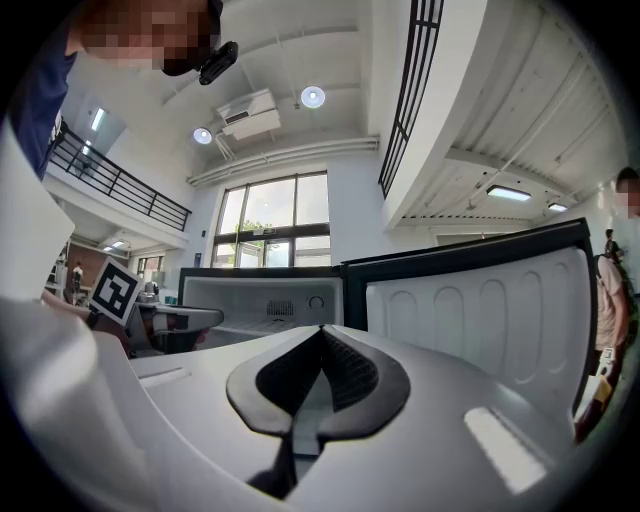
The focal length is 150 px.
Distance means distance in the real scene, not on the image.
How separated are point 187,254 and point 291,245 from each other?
3.277 m

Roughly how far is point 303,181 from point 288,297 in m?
4.229

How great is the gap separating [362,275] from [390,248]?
3.120m

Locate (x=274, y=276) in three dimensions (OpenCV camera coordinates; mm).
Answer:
(-95, 46, 289)

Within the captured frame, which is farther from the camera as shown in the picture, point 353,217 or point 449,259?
point 353,217

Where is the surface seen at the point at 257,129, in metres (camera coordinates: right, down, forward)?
(-1.726, -3.282, 3.140)

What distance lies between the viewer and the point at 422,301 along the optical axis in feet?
0.561

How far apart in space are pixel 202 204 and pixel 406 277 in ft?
18.927

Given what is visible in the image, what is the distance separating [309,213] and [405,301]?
3.785m

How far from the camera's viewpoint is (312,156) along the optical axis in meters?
3.781

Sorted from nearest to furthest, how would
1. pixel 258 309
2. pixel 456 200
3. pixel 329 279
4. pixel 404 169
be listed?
pixel 329 279, pixel 258 309, pixel 404 169, pixel 456 200

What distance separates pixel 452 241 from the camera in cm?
288.4

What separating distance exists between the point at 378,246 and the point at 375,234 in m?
0.272

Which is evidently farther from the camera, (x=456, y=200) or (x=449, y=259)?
(x=456, y=200)

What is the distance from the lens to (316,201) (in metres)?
3.823

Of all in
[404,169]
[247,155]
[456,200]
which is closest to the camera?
[404,169]

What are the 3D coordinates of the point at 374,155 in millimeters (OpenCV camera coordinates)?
(1400, -2649, 3544)

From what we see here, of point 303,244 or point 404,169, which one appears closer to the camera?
point 404,169

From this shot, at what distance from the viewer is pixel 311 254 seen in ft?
11.618

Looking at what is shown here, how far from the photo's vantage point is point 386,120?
2378 millimetres

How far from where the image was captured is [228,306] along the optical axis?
44.4cm

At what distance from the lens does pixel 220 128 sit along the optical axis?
118.90 inches

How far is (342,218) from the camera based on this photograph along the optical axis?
3342 millimetres
